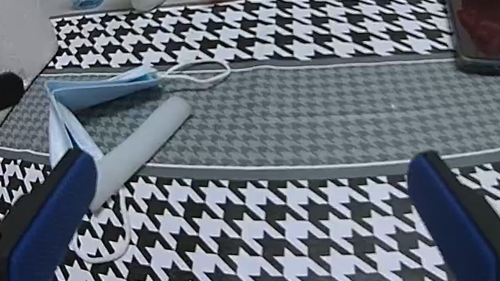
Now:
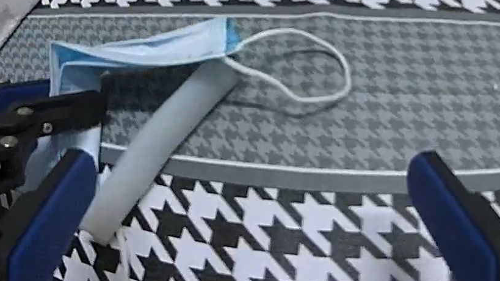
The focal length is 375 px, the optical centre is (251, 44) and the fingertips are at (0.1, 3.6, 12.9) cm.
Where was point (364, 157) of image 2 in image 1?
[288, 157]
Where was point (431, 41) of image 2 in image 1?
[344, 80]
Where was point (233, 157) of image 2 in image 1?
[198, 163]
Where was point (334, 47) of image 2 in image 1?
[270, 89]
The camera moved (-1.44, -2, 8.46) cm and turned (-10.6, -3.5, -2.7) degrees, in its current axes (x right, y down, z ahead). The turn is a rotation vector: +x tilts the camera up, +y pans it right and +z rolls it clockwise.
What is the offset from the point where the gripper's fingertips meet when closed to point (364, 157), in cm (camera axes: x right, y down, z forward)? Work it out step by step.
Match in image 1: (288, 157)
Lens distortion: noticeable, but triangulation still works here
Without the rotation = (288, 157) rotated by (10.6, 3.5, 2.7) degrees = (306, 87)
Disparity in y = 87 − 157 = -70 px
Pixels from centre = 87 − 44 = 43 px
Depth = (focal length × move down − pixels from centre × move ahead) / disparity = (375 × (-2) − 43 × 8.46) / (-70) = (-750 − 363.78) / (-70) = -1113.78 / (-70) = 15.9 cm
Right of the camera ≈ 5.1 cm
Down from the camera ≈ 5.1 cm
Offset = (right, down, depth) − fingertips = (5.1, 5.1, 15.9) − (0.1, 3.6, 12.9) = (5.0, 1.5, 3.0) cm
Between the fingers? no
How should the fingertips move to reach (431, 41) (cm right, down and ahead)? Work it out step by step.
Match in image 1: (344, 80)
Lens distortion: too large to triangulate
Depth ≈ 20.3 cm
Right of the camera ≈ 10.6 cm
Down from the camera ≈ -0.2 cm
Offset = (right, down, depth) − fingertips = (10.6, -0.2, 20.3) − (0.1, 3.6, 12.9) = (10.5, -3.8, 7.4) cm
Between the fingers? no
